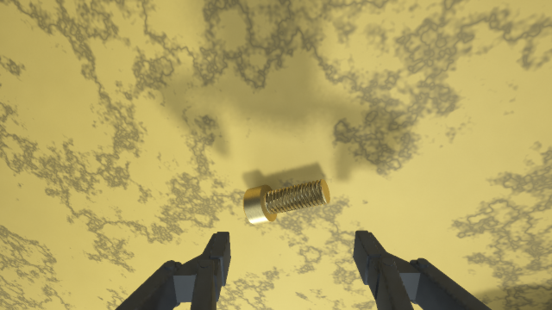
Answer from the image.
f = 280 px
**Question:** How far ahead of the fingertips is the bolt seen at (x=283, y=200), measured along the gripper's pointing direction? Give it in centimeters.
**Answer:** Approximately 3.2 cm

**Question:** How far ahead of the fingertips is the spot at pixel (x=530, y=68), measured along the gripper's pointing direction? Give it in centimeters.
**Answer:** Approximately 0.7 cm

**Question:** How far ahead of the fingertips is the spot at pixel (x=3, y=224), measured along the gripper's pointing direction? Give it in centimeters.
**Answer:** Approximately 14.4 cm

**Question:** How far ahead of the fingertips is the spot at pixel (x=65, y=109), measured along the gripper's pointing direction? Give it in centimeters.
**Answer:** Approximately 8.1 cm

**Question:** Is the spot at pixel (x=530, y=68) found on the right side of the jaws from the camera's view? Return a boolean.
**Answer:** True

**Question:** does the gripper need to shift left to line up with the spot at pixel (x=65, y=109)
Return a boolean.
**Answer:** True

